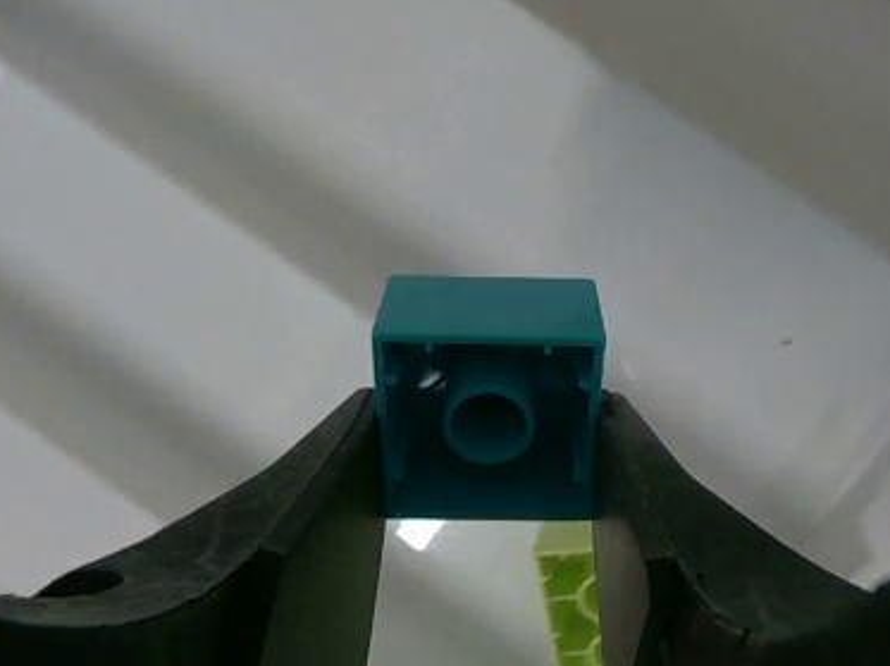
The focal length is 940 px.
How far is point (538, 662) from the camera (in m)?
0.266
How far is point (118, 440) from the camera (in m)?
0.262
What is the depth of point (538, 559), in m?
0.236
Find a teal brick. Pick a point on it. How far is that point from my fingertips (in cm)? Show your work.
Where the fingertips would meet: at (489, 417), depth ≈ 14.9 cm
Teal brick: at (492, 375), depth ≈ 13.5 cm
Forward = object depth − fingertip depth = 13.5 − 14.9 = -1.4 cm
Right of the fingertips ≈ 0.1 cm
Down from the fingertips ≈ -0.8 cm
Distance = √(forward² + right² + down²) = √((-1.4)² + 0.1² + (-0.8)²) = 1.6 cm
